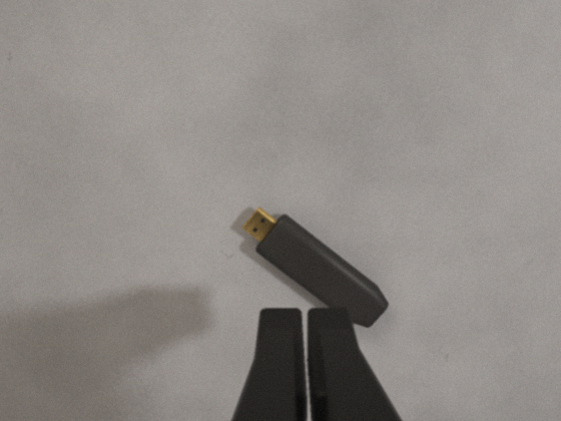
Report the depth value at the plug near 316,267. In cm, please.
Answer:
13.4cm
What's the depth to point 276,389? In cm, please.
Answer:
6.7cm
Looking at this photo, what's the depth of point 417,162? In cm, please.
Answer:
13.4cm
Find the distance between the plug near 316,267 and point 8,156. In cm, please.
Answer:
9.4cm
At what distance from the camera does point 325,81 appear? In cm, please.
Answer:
13.0cm
